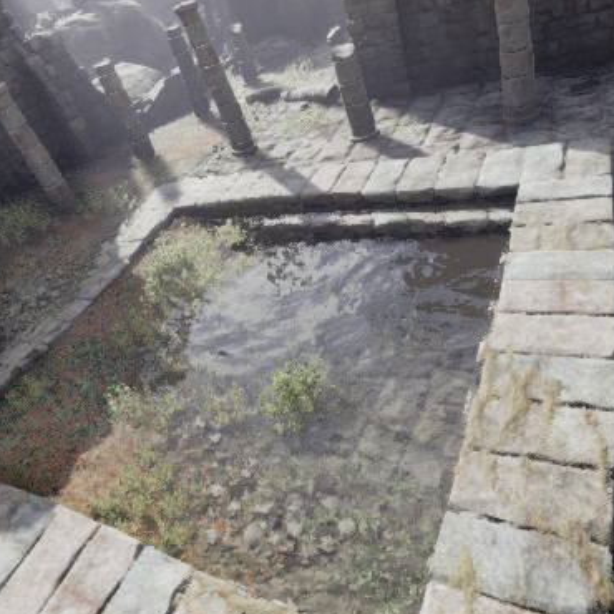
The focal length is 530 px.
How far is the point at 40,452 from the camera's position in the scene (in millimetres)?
7528

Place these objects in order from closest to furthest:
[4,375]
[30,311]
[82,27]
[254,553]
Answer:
[254,553] → [4,375] → [30,311] → [82,27]

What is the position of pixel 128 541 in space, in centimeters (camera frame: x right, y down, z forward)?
(-188, 243, 552)

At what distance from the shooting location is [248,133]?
14.1m

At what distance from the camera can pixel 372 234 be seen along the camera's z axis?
9947 millimetres

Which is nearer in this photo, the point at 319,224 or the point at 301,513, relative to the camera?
the point at 301,513

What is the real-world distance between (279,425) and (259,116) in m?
12.4

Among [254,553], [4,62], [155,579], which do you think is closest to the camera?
[155,579]

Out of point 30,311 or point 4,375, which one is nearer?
point 4,375

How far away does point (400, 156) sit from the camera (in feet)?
37.8

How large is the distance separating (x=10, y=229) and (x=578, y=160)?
11965 mm

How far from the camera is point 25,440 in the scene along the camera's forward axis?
25.3ft

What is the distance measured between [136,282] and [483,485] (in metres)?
7.68

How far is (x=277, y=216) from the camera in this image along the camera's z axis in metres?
11.3

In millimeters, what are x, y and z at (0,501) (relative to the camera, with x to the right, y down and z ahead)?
(-3839, 2422, 6451)

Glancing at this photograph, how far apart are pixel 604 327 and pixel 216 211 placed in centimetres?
818

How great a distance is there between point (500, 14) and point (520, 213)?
4.47 m

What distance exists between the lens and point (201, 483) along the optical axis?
21.4 ft

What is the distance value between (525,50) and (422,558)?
30.5 feet

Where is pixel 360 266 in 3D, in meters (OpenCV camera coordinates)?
(0.89, -0.73, 9.28)

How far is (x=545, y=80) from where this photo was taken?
498 inches

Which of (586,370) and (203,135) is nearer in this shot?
(586,370)

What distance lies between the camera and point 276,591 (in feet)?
17.4
